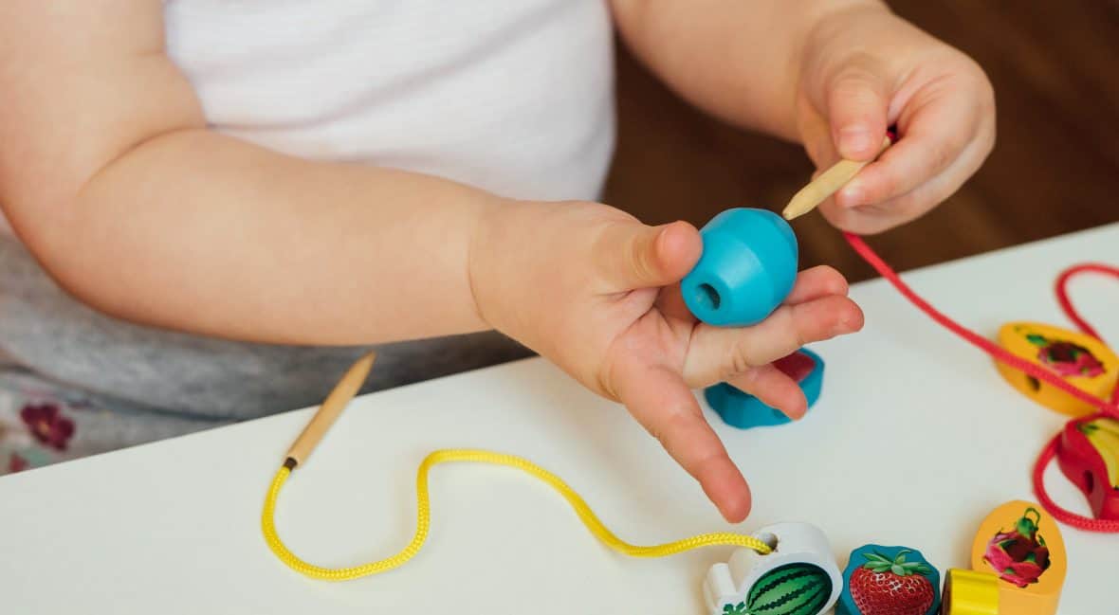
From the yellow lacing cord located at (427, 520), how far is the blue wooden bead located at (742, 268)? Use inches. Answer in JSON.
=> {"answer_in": 4.1}
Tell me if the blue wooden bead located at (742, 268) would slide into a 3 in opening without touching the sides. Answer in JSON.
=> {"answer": true}
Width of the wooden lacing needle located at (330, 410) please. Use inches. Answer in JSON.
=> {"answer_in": 0.2}
